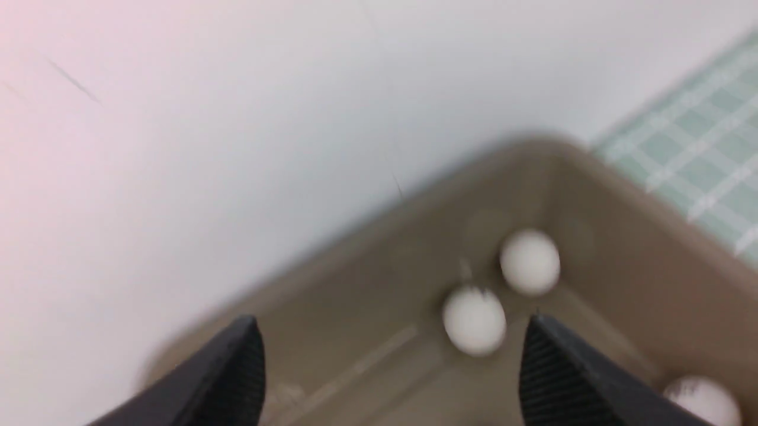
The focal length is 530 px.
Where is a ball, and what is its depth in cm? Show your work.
Location: (472, 312)
Endpoints: (474, 287), (474, 356)
Size in pixels = 356 - 287 = 69 px
True size ≈ 4.5 cm
Distance from the camera = focal length * true size / size in pixels = 530 * 4.5 / 69 = 34.6 cm
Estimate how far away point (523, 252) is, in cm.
36.1
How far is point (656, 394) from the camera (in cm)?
8.3
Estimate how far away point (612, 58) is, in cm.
38.4
